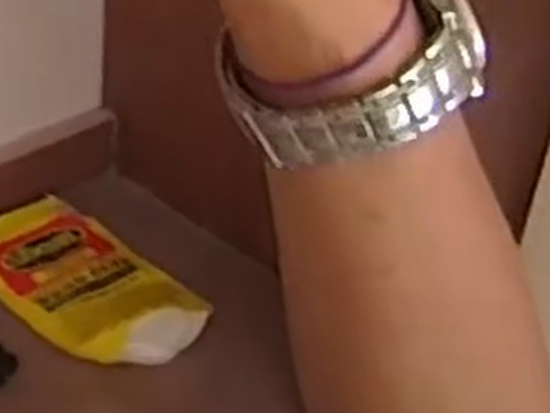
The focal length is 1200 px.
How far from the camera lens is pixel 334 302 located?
1.083 feet

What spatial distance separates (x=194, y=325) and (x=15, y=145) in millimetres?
168

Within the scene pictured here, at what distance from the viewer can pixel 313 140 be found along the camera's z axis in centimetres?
28.2

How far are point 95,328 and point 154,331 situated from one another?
0.123ft

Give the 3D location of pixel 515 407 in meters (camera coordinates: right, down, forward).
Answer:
(0.071, 0.059, 0.356)

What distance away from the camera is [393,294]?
1.041 ft

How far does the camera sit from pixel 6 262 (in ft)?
2.595

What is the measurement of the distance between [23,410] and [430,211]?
41.6 cm

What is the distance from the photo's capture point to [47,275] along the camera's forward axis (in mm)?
781

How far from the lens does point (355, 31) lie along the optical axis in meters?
0.257

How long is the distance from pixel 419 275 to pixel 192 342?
0.430 metres

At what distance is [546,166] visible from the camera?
1.571 feet

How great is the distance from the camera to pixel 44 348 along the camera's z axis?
0.703m

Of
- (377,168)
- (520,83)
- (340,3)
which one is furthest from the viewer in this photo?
(520,83)

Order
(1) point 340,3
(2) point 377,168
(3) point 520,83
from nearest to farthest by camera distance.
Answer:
(1) point 340,3 < (2) point 377,168 < (3) point 520,83

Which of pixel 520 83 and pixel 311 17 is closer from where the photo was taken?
pixel 311 17

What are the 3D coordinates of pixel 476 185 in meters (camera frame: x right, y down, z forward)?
(0.052, -0.005, 0.315)

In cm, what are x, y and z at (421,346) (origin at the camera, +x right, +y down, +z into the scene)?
(4.0, 3.8, 32.7)

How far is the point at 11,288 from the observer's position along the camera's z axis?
769mm

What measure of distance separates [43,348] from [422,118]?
471mm

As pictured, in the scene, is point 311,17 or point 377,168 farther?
point 377,168

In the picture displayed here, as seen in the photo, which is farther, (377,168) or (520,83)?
(520,83)
